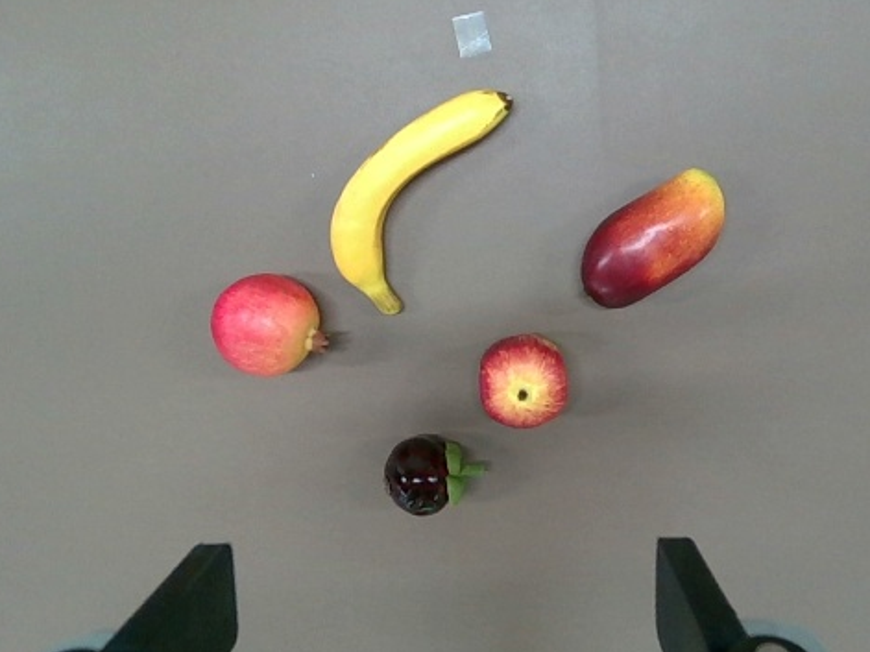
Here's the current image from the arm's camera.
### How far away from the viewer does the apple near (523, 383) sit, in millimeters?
520mm

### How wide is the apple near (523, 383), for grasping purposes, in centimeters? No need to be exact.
7cm

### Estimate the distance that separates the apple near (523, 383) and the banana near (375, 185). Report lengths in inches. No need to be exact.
7in

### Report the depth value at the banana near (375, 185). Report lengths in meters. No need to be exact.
0.52m

